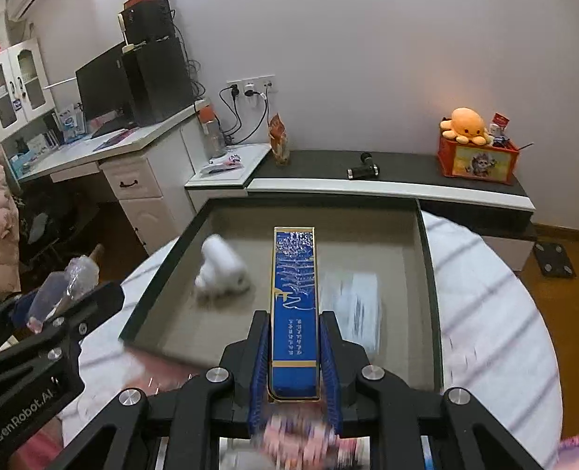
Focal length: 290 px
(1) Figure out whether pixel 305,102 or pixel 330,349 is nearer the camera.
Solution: pixel 330,349
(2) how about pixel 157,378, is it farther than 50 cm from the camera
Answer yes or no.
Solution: no
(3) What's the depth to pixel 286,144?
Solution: roughly 124.6 cm
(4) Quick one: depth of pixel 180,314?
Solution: roughly 30.7 cm
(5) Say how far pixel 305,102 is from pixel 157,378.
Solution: roughly 124.1 cm
